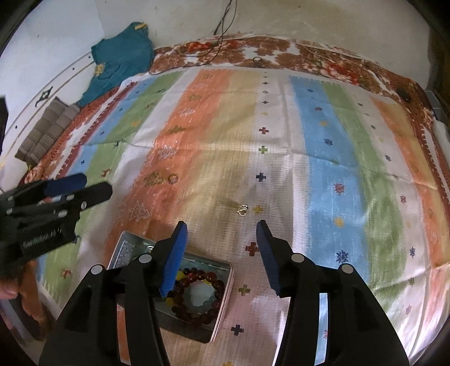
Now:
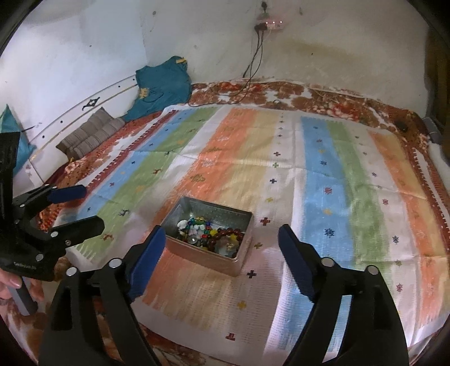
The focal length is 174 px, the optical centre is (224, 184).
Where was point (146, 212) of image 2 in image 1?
[96, 241]
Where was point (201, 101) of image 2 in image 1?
[164, 66]
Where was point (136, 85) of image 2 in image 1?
[93, 62]
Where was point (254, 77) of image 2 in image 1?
[227, 32]
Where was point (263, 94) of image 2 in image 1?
[240, 51]
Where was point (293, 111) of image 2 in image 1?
[279, 70]
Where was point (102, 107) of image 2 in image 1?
[56, 97]
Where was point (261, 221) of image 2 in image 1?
[247, 249]
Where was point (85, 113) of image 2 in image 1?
[38, 110]
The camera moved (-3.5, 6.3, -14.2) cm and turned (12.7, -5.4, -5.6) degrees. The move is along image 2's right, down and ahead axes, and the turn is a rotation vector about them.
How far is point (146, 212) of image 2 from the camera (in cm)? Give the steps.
Same point in image 1: (96, 241)
Lens distortion: too large to triangulate
Depth: about 36.8 cm
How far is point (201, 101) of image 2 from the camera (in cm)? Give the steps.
Same point in image 1: (164, 66)
Lens distortion: too large to triangulate
Depth: about 89.4 cm
